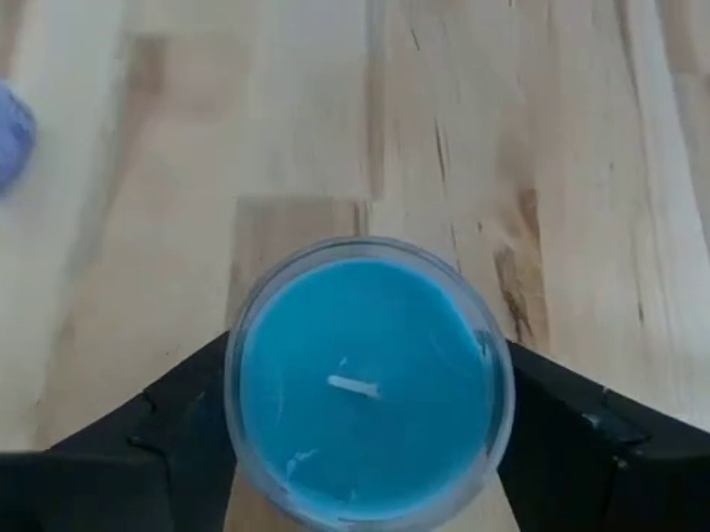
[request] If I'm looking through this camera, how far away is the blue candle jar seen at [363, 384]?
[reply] About 0.083 m.
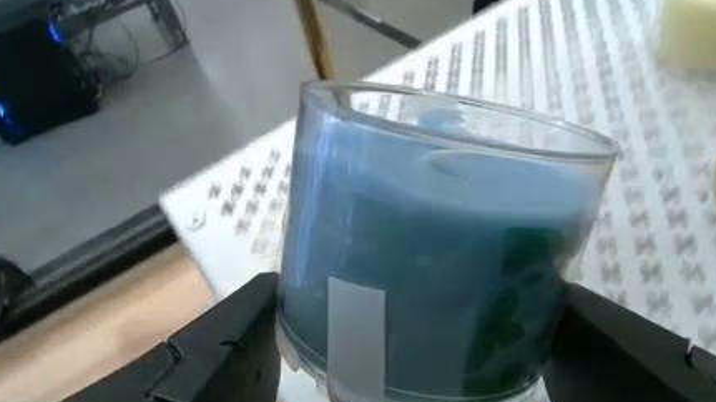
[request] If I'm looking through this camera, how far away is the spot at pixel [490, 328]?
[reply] About 0.074 m.
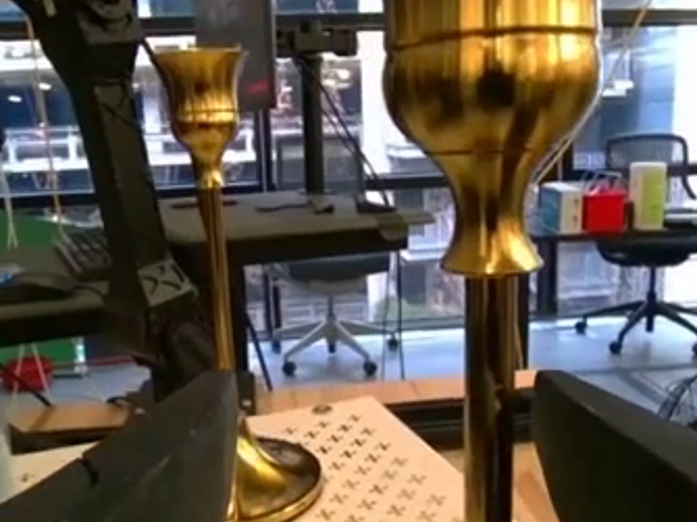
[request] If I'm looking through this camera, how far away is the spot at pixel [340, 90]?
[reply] About 3.599 m.
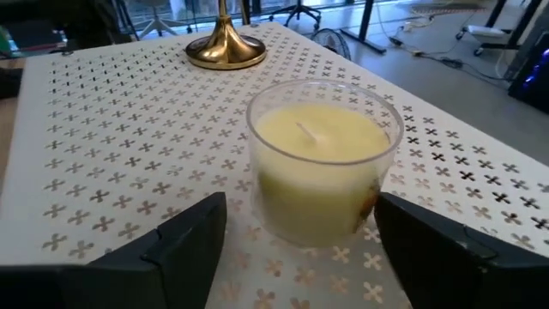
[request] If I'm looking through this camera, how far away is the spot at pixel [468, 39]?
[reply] About 3.240 m.
